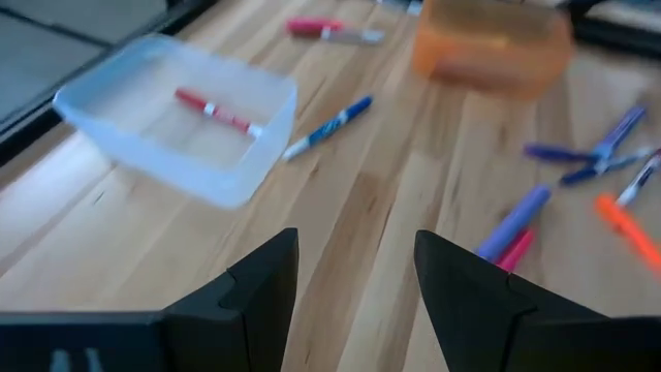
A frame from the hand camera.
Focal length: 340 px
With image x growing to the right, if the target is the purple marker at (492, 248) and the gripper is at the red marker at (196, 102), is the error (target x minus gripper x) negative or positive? Positive
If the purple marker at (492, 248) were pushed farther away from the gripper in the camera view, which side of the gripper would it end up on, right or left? Right
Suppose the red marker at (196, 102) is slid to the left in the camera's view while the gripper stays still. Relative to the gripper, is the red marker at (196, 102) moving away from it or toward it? Away from it
